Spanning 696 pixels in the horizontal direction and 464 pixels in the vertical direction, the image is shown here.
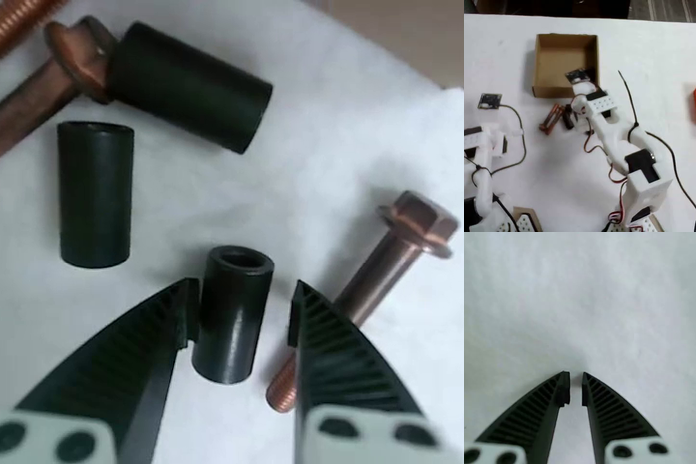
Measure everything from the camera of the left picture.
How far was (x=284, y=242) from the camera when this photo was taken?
0.118 meters

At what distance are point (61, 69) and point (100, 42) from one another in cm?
1.1

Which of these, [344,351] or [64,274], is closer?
[344,351]

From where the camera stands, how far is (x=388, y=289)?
0.117 metres

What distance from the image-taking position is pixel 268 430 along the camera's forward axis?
0.466 feet

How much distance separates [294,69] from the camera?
0.103m

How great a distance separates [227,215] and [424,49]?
0.058 meters

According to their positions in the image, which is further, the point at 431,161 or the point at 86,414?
the point at 431,161

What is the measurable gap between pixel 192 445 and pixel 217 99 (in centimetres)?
11.2

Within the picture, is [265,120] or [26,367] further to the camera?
[26,367]

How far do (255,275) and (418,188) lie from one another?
47 mm

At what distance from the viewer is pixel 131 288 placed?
0.124 meters

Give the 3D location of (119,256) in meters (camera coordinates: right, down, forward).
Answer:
(-0.029, 0.006, 0.113)

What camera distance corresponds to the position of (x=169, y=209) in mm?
115

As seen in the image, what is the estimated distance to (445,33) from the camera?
7.7 cm

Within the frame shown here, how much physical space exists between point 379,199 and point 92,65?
77 mm

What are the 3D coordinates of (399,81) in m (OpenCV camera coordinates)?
(0.040, -0.036, 0.104)

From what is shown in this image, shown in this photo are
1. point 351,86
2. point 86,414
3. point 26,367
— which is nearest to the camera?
point 86,414

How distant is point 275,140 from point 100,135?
0.138 ft

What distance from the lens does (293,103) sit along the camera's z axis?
4.17 inches

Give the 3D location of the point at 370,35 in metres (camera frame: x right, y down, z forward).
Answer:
(0.031, -0.044, 0.099)

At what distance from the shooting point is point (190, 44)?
0.103 metres

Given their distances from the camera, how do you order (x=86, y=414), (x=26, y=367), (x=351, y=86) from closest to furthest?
(x=86, y=414) < (x=351, y=86) < (x=26, y=367)
